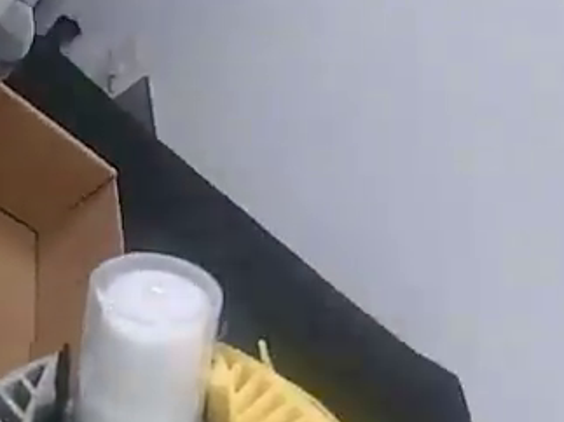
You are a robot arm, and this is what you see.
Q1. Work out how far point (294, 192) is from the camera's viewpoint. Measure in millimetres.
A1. Estimated at 1054 mm.

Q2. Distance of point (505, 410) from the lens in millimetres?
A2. 804 mm, roughly.

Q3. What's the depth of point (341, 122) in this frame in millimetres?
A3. The camera is 1041 mm from point (341, 122).

